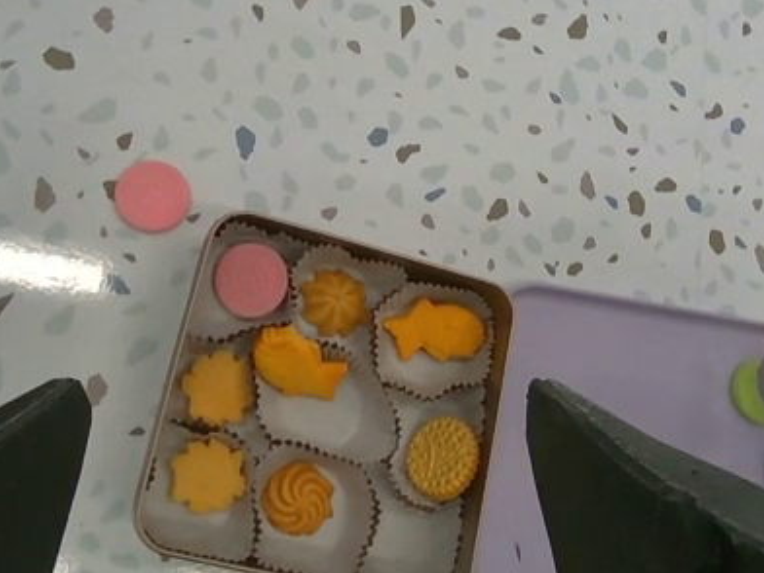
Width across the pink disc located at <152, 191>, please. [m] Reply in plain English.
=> The span of the pink disc located at <152, 191> from edge to edge is 0.045 m.
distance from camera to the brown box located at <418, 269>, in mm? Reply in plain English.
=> The camera sees the brown box located at <418, 269> at a depth of 455 mm.
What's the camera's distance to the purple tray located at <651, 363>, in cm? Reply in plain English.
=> The purple tray located at <651, 363> is at a depth of 52.1 cm.
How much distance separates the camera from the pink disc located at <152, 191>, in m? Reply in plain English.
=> The depth of the pink disc located at <152, 191> is 0.458 m.
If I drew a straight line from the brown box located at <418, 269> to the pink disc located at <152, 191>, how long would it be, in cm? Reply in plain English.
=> The distance of the brown box located at <418, 269> from the pink disc located at <152, 191> is about 16.6 cm.
